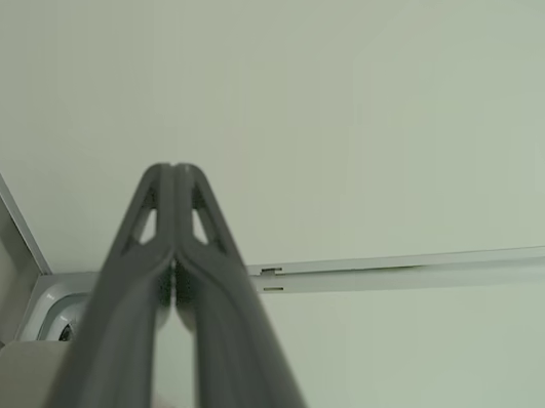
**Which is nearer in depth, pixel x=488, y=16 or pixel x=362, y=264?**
pixel x=488, y=16

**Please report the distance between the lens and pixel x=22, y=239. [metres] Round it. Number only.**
0.90

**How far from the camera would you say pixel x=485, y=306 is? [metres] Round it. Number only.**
0.98

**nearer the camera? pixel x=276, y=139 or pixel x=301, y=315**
pixel x=276, y=139

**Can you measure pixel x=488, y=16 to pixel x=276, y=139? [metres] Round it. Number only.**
0.30

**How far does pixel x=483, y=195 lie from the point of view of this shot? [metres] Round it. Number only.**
0.83

